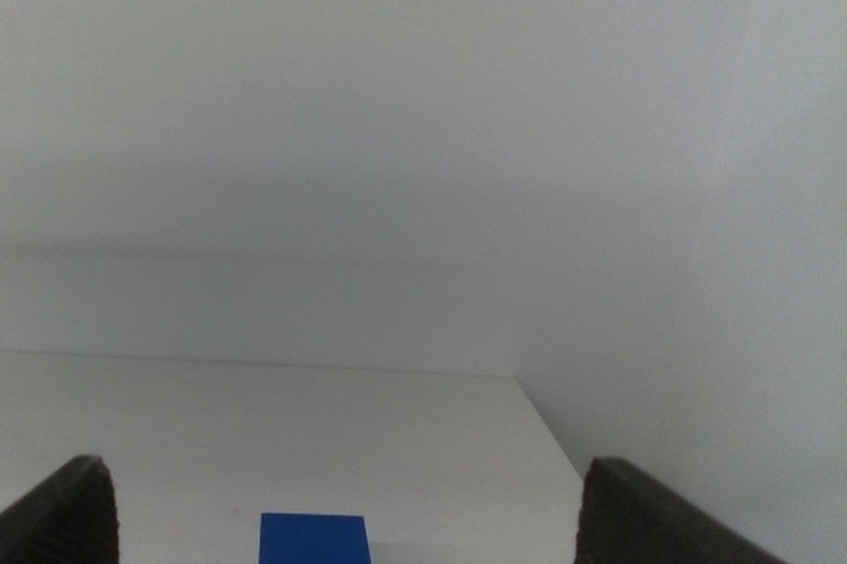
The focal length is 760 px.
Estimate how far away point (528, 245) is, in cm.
65.3
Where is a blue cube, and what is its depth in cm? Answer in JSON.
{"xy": [314, 546], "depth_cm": 34.8}
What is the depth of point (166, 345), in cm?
67.1
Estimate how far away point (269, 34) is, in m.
0.59
